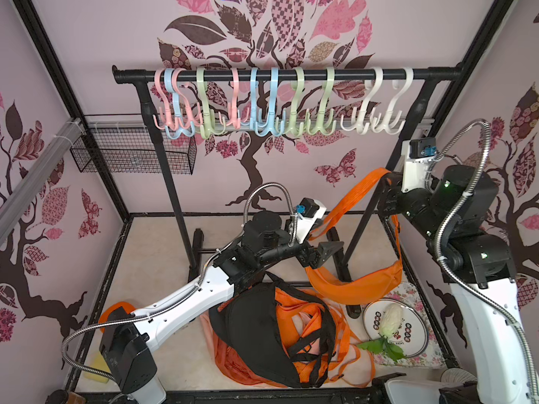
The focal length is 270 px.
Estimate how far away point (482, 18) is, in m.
0.74
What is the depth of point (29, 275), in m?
0.72
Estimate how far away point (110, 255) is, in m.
1.15
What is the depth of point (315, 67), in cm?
82.0
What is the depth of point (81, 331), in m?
0.41
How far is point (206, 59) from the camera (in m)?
0.80
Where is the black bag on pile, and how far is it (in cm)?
(278, 329), 80.5 cm
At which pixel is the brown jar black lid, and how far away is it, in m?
(61, 401), 0.673 m
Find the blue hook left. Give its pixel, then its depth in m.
(168, 74), 0.512 m
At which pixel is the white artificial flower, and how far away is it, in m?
(391, 320), 0.866 m
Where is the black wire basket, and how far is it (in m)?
(122, 152), 1.235 m
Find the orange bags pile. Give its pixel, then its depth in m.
(260, 333), 0.774 m
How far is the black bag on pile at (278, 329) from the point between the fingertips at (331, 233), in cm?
33.7
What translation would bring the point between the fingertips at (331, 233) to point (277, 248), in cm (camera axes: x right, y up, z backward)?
-13.4, -3.4, 7.2
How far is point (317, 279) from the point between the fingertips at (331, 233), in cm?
19.7
